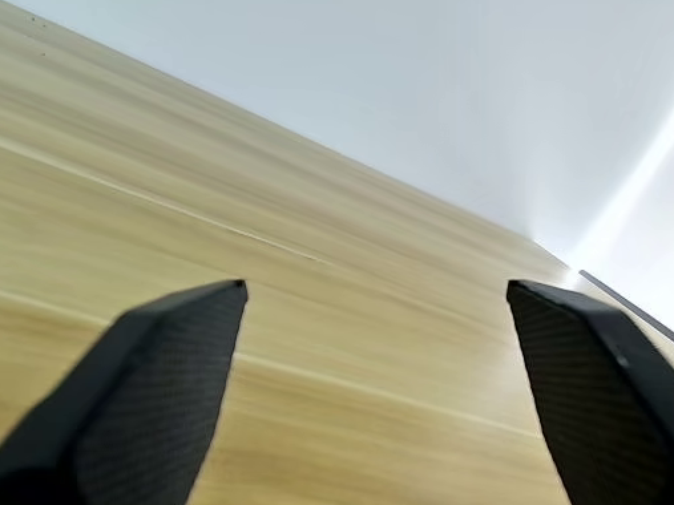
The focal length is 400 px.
Is the distance from the camera to the point at (471, 203) greater than the distance to the point at (221, 97)? Reply YES or NO. -> YES
Is the distance from the camera to the point at (347, 7) greater than the distance to the point at (339, 390)? Reply YES or NO. -> YES
Is the distance from the camera to the point at (644, 190) greater than the distance to the point at (574, 63)? Reply YES or NO. -> YES
Say how far the point at (569, 311) is from the point at (347, 7). -> 58.1 cm
What's the length of the vector from the point at (339, 390) to the point at (574, 63)? -> 68.8 cm
What's the distance to the point at (569, 311) from the camera position? -> 7.1 cm
